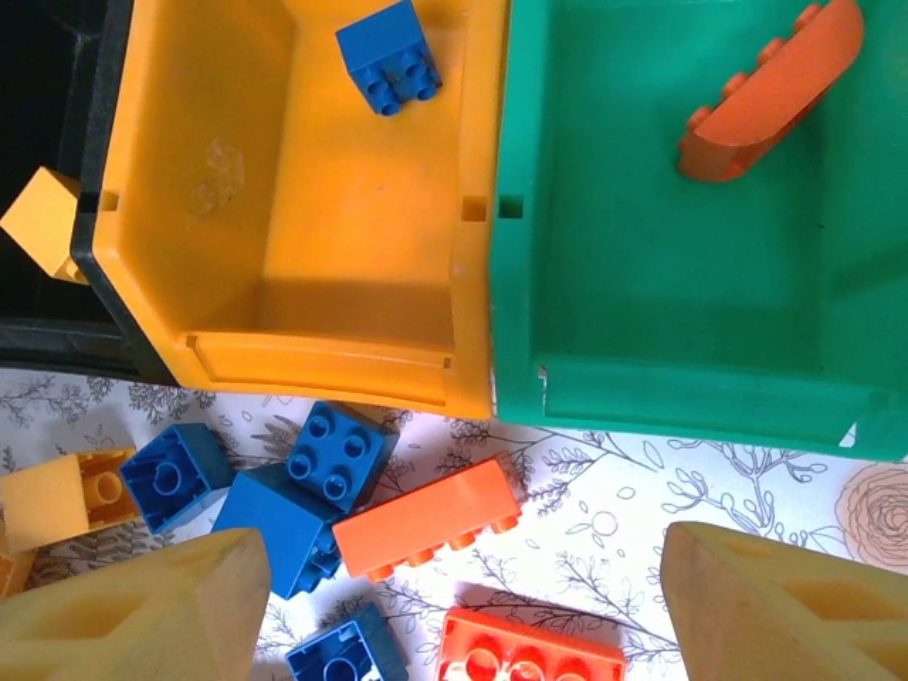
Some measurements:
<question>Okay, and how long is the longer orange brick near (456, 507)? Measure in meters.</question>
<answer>It measures roughly 0.063 meters.</answer>
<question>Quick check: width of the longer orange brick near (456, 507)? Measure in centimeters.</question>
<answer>Something like 2.0 centimeters.</answer>
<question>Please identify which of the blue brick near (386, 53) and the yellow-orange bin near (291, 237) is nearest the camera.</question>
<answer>The blue brick is closer.</answer>
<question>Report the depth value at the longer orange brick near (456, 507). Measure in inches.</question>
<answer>Approximately 7.3 inches.</answer>
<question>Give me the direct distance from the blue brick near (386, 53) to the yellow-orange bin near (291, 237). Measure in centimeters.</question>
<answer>Roughly 8.4 centimeters.</answer>
